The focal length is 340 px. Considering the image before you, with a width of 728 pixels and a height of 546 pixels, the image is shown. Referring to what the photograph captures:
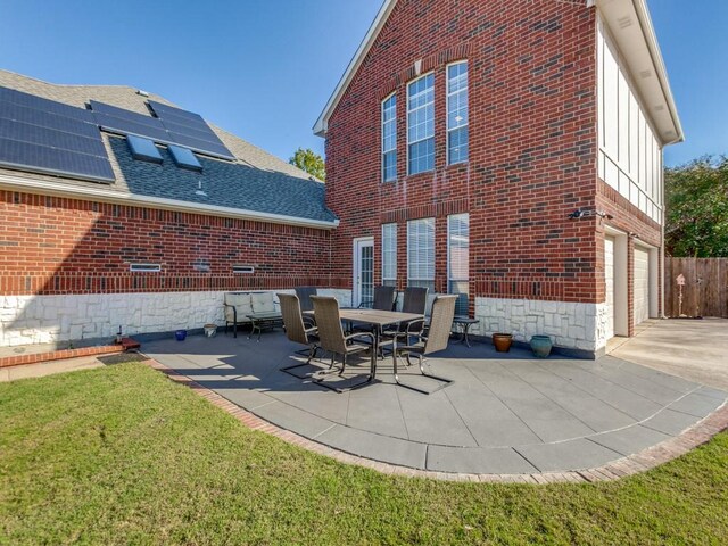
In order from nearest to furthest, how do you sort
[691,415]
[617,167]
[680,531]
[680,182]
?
1. [680,531]
2. [691,415]
3. [617,167]
4. [680,182]

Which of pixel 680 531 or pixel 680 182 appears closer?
pixel 680 531

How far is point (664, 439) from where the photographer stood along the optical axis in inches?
129

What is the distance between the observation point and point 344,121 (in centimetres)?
1148

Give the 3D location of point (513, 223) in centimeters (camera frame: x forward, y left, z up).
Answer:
(726, -323, 107)

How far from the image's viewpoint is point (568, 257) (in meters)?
6.46

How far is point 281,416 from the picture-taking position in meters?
3.74

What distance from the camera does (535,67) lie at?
6.96 meters

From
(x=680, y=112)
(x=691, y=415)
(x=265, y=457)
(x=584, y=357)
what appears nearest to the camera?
(x=265, y=457)

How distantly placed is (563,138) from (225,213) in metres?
8.01

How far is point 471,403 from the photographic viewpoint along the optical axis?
4164mm

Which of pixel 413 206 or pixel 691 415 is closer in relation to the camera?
pixel 691 415

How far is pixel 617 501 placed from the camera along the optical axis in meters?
2.36

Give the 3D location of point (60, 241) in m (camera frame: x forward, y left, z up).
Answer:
(6.76, 6.09, 0.63)

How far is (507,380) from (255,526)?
408 centimetres

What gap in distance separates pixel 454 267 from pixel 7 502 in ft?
25.8

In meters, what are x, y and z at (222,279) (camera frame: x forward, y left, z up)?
(9.10, 3.83, -0.17)

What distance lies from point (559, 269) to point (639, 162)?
635 cm

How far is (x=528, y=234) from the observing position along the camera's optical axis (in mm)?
7027

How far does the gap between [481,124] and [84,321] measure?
31.7 ft

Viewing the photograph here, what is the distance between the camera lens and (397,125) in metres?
9.73

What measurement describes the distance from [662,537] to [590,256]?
512 cm

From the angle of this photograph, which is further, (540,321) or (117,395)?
(540,321)
